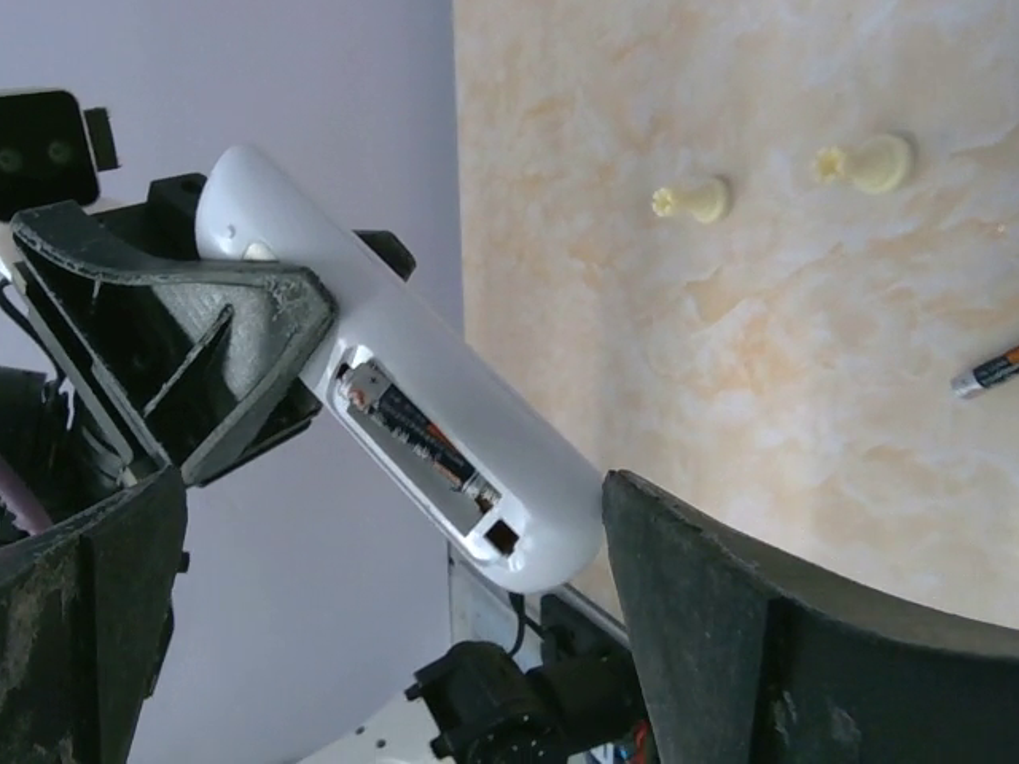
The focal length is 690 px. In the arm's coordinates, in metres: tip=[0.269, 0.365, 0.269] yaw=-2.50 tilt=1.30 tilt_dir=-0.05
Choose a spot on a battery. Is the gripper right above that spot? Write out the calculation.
Battery: pixel (979, 374)
Where the gripper would land: (479, 471)
Gap right in the image ≈ -0.027 m (measured in the arm's xy plane; from this camera angle, the point appears right of the landing spot)
Gap up in the image ≈ 0.004 m
Image right, in the arm's axes = (cos(yaw), sin(yaw)) = (cos(-2.50), sin(-2.50)) = (-0.801, -0.598)
Image up, in the arm's axes = (-sin(yaw), cos(yaw)) = (0.598, -0.801)
Move = gap right * image right + gap up * image up = -0.027 * (-0.801, -0.598) + 0.004 * (0.598, -0.801) = (0.024, 0.013) m
New position = tip + move = (0.269, 0.365) + (0.024, 0.013) = (0.293, 0.378) m
Distance to move = sqrt(0.024^2 + 0.013^2) = 0.027 m
Lined up (within 0.02 m)? 0.027 >= 0.02, so no
